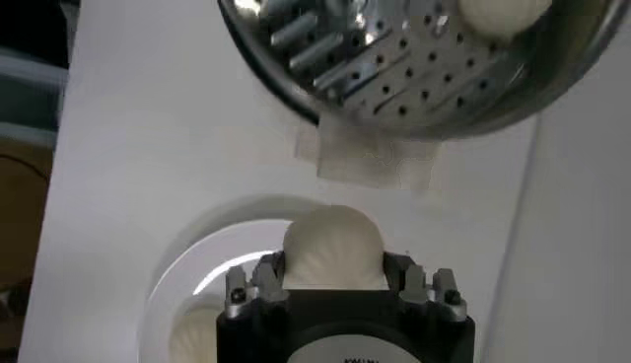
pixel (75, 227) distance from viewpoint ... 387 mm.
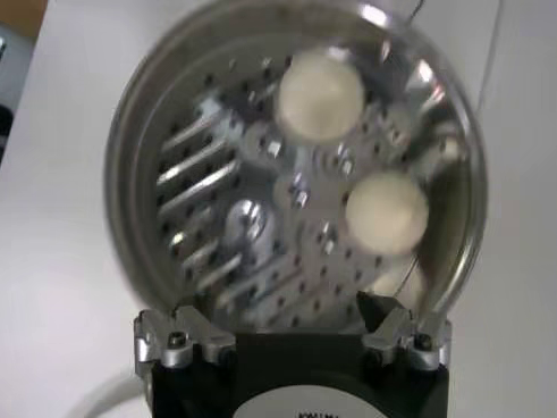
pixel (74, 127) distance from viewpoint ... 450 mm.
